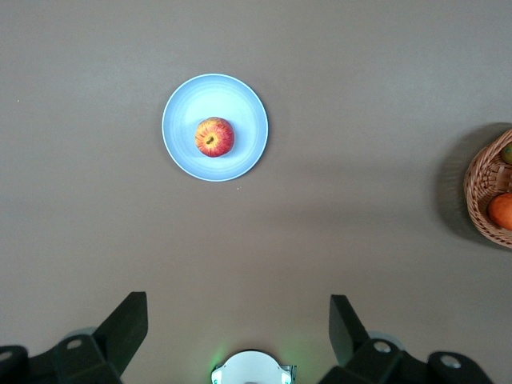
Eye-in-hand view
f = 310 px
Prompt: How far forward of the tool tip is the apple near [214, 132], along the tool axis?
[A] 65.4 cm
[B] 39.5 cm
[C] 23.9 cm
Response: [B]

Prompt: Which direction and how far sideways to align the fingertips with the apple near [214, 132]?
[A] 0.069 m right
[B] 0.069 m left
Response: [B]

